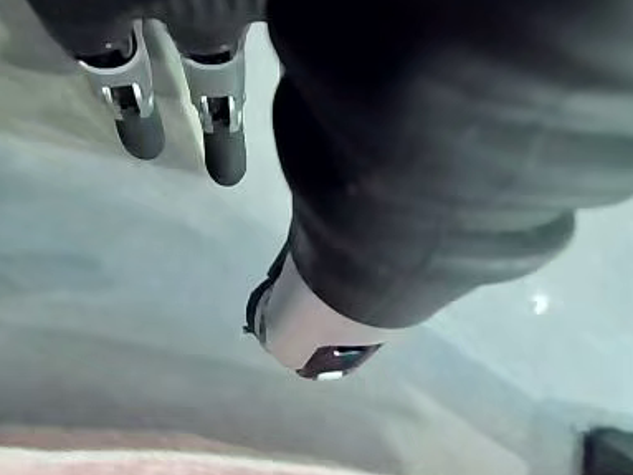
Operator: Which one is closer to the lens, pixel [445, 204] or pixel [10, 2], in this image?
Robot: pixel [445, 204]
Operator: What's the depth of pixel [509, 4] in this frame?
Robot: roughly 4.9 centimetres
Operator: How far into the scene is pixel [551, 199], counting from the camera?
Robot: roughly 7.1 centimetres
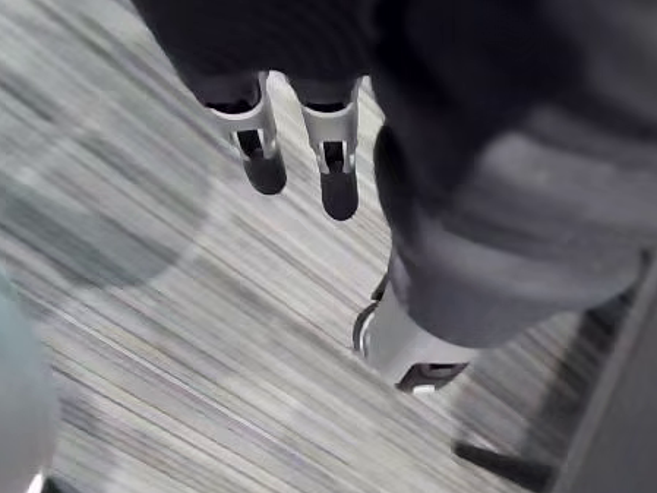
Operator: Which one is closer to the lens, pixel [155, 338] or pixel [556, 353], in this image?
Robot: pixel [155, 338]
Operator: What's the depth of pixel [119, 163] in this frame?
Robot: roughly 61.3 centimetres
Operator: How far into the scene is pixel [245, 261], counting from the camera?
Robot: roughly 62.9 centimetres
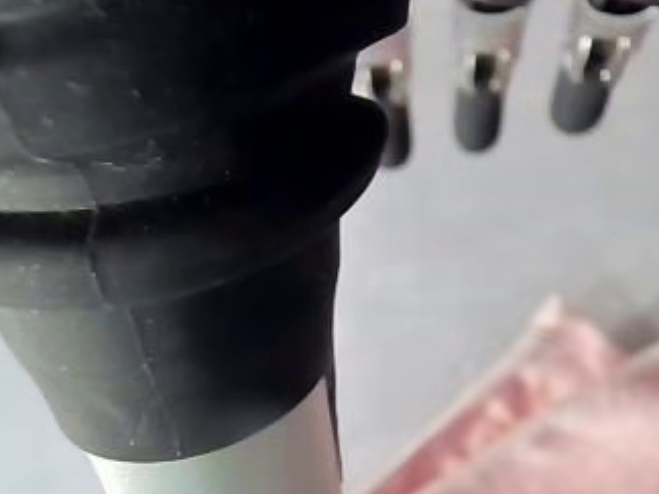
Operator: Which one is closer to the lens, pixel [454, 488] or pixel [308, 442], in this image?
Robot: pixel [308, 442]
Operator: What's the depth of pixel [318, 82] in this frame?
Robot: roughly 6.3 centimetres
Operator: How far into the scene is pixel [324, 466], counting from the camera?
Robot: roughly 9.6 centimetres
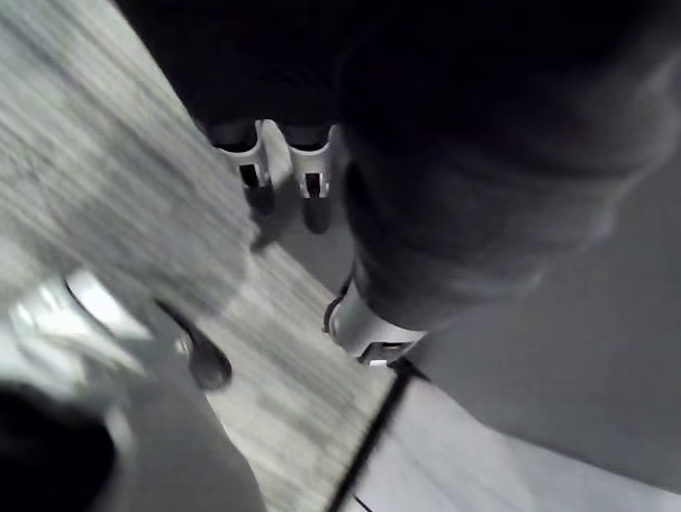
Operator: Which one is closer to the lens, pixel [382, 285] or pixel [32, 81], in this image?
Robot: pixel [382, 285]
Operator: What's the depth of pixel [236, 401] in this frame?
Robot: roughly 64.0 centimetres
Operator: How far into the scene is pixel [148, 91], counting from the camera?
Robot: roughly 59.1 centimetres
